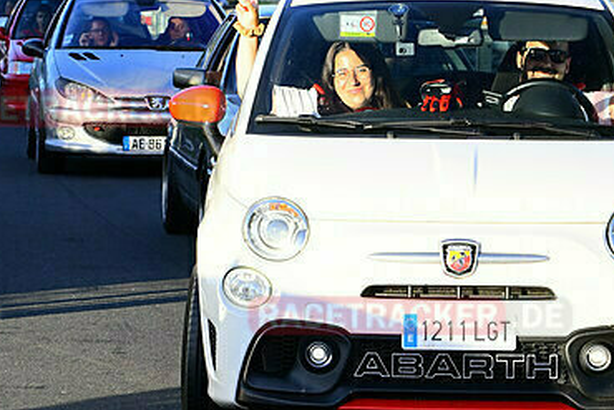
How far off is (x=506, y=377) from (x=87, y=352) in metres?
2.78

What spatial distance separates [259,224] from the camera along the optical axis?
6332 millimetres

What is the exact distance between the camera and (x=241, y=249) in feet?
20.7

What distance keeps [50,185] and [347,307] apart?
391 inches

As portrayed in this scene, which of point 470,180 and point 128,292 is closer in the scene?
point 470,180

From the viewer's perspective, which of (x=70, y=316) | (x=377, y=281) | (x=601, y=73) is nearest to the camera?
(x=377, y=281)

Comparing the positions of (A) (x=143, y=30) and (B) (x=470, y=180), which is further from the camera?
(A) (x=143, y=30)

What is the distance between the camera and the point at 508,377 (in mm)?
6168

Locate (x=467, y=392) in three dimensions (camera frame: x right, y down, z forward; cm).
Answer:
(52, 61, 618)

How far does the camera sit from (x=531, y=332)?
6144 millimetres

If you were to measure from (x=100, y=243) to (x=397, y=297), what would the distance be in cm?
625

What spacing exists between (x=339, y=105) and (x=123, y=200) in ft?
25.3

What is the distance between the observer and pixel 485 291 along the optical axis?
614 centimetres

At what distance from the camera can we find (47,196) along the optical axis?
14.9 metres

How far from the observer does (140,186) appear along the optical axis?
15.9 metres

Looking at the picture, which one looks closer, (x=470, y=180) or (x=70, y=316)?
(x=470, y=180)

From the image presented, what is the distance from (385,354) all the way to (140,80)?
34.4ft

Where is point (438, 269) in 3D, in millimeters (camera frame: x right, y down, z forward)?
(429, 211, 6135)

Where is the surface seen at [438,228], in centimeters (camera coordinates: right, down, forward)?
(43, 8, 620)

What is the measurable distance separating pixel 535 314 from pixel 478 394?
32 centimetres

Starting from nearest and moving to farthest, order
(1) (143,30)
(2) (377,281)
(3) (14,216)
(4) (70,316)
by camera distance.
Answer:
(2) (377,281)
(4) (70,316)
(3) (14,216)
(1) (143,30)

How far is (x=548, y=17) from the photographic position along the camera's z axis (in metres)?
7.62

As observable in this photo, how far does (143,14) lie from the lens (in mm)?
17536
